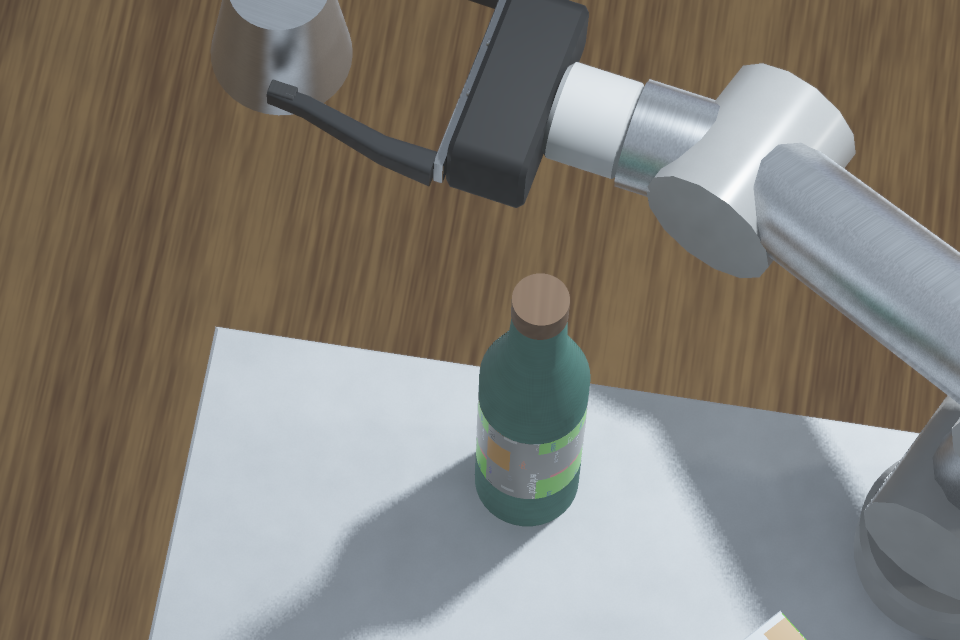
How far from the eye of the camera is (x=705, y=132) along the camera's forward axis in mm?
1899

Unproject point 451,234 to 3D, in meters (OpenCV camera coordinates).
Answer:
(-0.025, -0.076, 3.045)

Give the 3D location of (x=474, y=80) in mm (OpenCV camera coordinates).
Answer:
(-3, -133, 1918)

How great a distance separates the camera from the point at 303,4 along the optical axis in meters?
1.915

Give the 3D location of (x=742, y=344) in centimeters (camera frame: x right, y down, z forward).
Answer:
(22.9, 2.1, 300.3)

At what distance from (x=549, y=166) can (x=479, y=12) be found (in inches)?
6.74

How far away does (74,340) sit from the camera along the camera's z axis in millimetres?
2992

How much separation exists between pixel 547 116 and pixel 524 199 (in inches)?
1.98

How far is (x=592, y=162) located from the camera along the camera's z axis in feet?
6.292

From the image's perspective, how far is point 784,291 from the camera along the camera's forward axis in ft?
9.930

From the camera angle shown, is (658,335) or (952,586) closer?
(952,586)

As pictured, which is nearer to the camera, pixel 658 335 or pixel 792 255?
pixel 792 255

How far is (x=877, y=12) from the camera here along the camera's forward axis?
315.4 centimetres

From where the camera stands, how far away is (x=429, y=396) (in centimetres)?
200.0

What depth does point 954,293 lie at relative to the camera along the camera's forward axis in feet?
5.814

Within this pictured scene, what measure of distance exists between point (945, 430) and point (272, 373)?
400 mm

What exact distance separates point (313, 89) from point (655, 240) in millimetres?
1115

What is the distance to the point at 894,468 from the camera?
6.180 feet

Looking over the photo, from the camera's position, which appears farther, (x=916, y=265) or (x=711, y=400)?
(x=711, y=400)

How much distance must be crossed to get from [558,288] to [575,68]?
7.57 inches

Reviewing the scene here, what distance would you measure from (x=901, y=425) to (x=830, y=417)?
2.42 inches
